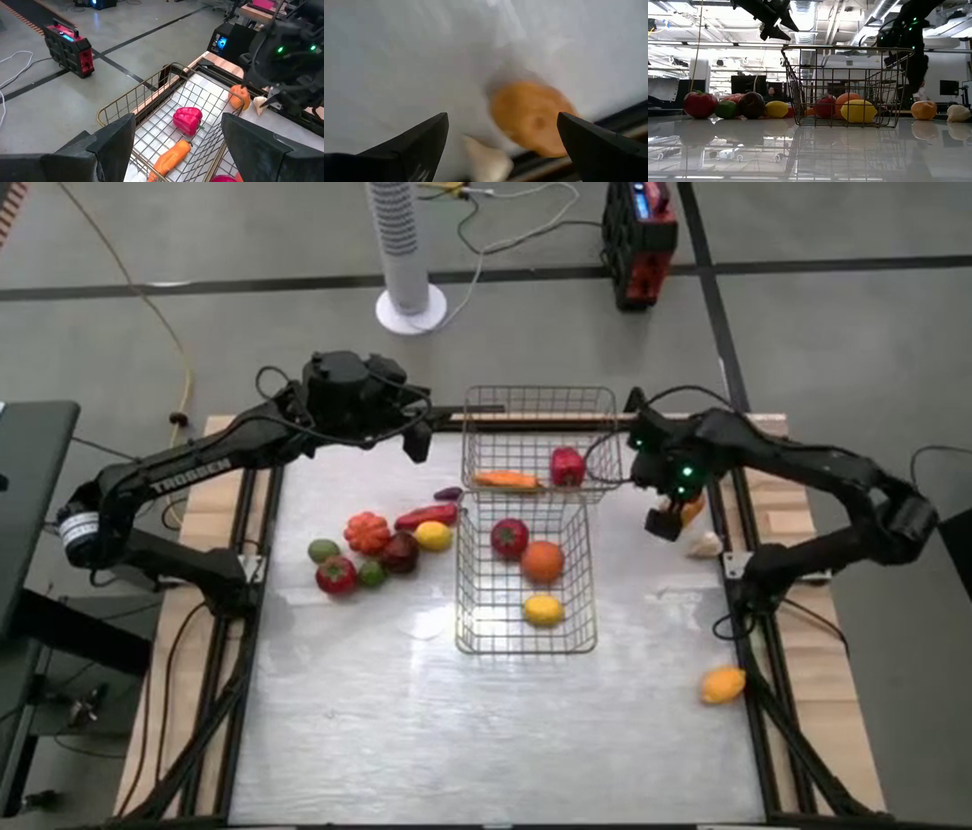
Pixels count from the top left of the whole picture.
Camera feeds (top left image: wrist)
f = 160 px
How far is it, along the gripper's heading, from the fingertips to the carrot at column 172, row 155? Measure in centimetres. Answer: 19.4 centimetres
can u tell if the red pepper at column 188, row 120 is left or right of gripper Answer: right
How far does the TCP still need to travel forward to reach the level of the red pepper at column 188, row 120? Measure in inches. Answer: 10.8 inches
